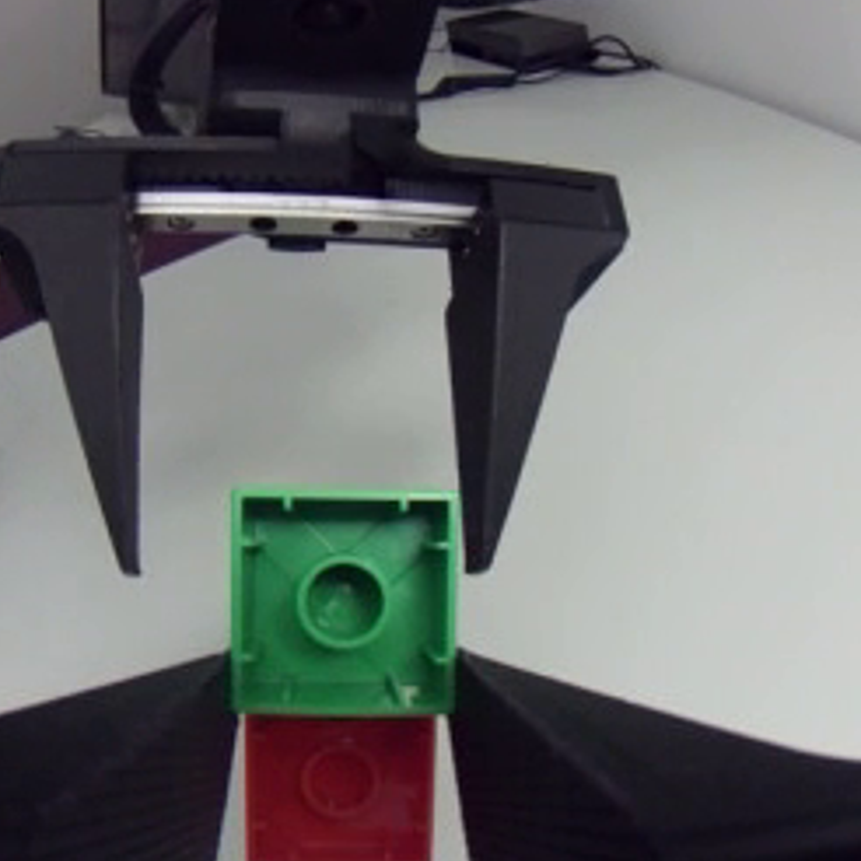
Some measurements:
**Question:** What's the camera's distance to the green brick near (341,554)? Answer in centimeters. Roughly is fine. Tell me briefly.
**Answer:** The range from the camera to the green brick near (341,554) is 11 cm.

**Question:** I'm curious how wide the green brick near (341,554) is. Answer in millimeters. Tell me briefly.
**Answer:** Width-wise, the green brick near (341,554) comes in at 31 mm.

